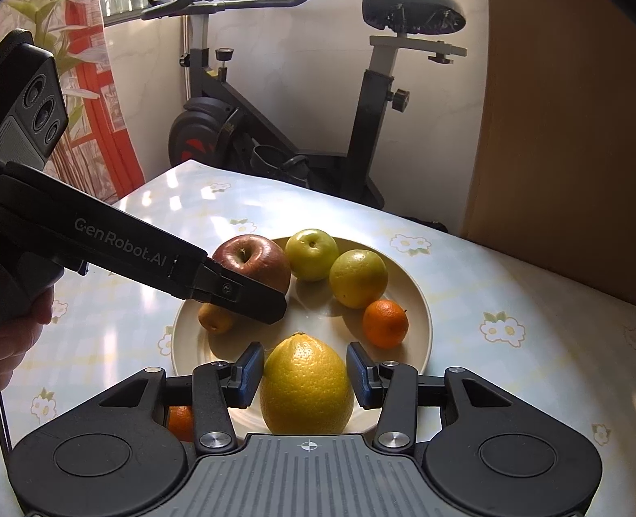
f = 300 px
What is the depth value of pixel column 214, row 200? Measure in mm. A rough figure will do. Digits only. 429
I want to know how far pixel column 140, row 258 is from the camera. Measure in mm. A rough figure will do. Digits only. 84
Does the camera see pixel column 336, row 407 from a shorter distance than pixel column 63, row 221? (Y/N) N
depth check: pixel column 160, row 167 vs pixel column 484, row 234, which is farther pixel column 160, row 167
